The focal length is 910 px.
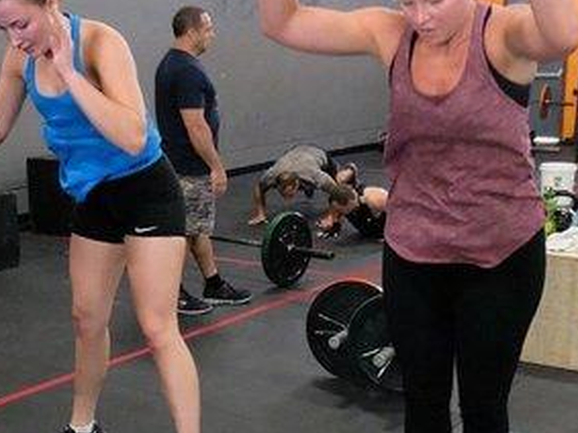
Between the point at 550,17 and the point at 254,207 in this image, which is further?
the point at 254,207

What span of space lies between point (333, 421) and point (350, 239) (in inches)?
115

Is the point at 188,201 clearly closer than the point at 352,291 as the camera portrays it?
No

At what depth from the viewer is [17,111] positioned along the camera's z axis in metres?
2.20

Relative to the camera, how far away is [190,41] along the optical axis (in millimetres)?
3814

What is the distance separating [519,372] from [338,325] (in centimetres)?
73

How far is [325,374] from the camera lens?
3240 millimetres

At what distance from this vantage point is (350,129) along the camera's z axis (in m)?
10.6

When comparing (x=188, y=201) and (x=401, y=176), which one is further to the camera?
(x=188, y=201)

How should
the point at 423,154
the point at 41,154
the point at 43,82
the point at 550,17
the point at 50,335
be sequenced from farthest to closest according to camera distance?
the point at 41,154, the point at 50,335, the point at 43,82, the point at 423,154, the point at 550,17

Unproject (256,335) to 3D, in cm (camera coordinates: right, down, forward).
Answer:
(-13, 49, 370)

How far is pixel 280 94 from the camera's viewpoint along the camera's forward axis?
9178 millimetres

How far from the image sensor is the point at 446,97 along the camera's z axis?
1.54 meters

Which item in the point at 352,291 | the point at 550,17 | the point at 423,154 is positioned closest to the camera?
the point at 550,17

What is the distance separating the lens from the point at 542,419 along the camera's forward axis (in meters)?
2.85

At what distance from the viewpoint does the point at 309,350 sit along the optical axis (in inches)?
138

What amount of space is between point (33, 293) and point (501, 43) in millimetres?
3356

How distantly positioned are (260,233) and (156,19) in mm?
2302

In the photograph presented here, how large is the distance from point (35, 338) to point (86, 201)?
68.0 inches

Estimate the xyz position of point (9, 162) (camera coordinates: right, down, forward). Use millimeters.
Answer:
(-1923, -372, 6185)

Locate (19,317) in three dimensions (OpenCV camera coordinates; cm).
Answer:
(-120, 45, 396)

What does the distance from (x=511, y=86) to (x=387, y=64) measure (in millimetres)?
239

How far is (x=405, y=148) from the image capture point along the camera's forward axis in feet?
5.41
